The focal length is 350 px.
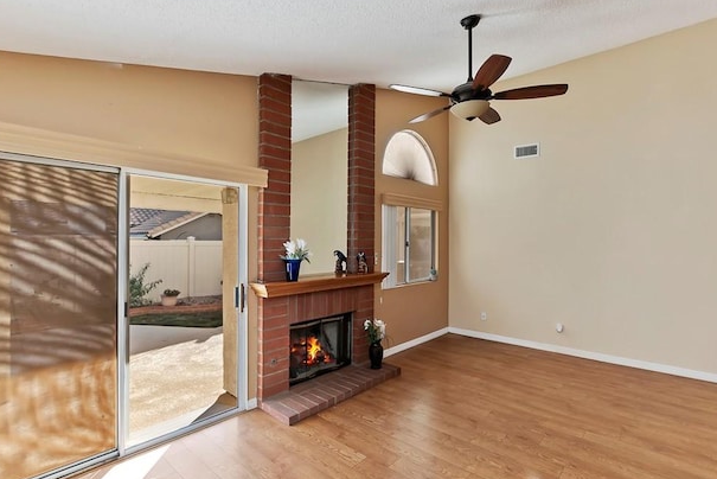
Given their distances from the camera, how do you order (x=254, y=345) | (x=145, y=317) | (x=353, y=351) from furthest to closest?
(x=353, y=351) > (x=254, y=345) > (x=145, y=317)

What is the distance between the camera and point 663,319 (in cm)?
373

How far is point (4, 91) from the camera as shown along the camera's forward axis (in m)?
1.97

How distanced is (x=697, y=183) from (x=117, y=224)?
17.4 ft

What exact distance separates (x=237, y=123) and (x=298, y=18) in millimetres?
1111

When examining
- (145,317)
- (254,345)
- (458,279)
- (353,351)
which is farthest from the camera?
(458,279)

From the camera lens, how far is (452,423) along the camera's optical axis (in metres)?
2.74

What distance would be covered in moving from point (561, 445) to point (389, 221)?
2845 mm

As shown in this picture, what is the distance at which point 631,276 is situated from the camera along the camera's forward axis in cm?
393

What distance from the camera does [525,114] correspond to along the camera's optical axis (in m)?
4.68

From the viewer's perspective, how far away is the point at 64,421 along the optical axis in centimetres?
220

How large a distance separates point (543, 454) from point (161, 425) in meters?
2.80

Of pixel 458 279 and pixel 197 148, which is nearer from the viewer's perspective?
pixel 197 148

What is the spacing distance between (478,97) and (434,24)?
675mm

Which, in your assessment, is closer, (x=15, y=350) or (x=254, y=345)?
(x=15, y=350)

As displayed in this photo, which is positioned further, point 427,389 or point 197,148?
point 427,389

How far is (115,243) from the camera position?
2381mm

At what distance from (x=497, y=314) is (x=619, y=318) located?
4.72 ft

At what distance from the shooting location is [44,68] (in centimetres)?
210

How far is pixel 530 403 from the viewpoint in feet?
10.1

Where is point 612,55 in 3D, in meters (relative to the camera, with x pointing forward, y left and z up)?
(4.01, -2.97, 2.15)

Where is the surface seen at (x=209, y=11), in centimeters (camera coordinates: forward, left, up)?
(200, 85, 130)

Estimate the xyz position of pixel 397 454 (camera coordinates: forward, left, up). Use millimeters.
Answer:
(2352, -268, -1471)
